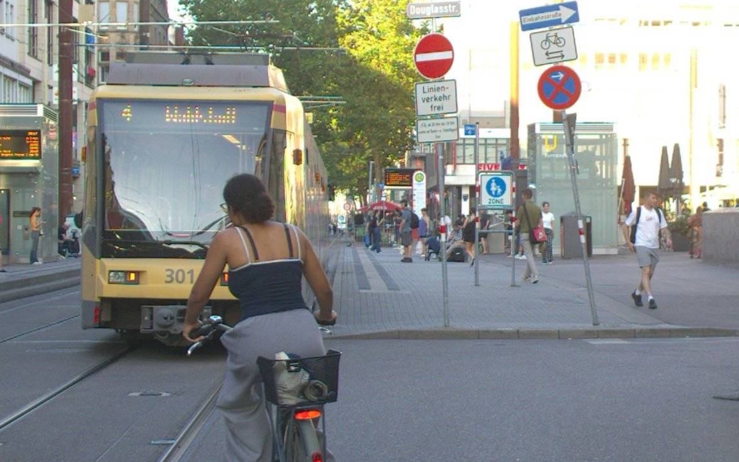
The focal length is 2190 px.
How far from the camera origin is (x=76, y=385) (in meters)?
20.5

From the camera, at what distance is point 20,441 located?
15.4 metres

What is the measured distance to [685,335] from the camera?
27762 millimetres

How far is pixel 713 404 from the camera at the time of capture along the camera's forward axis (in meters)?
18.2

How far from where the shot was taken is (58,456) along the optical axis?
14.2m

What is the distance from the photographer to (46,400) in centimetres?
1873

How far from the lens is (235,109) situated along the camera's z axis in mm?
24033

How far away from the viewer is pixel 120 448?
14699 mm

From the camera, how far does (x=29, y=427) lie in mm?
16449
